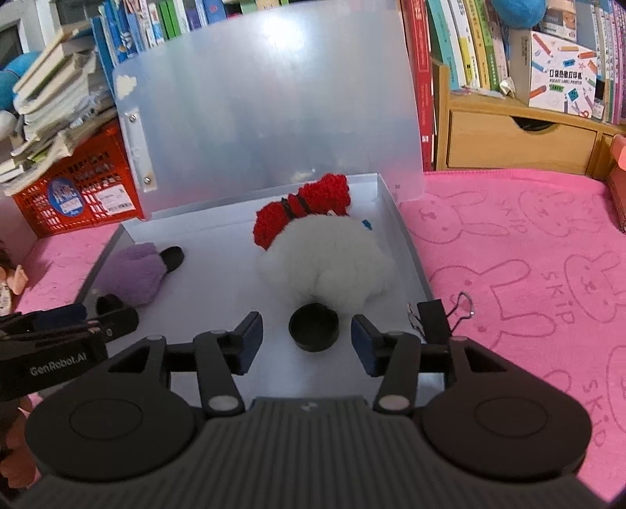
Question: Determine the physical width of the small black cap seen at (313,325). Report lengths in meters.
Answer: 0.033 meters

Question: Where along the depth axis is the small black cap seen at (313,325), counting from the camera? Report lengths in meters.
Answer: 0.188 meters

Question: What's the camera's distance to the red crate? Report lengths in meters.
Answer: 0.334 meters

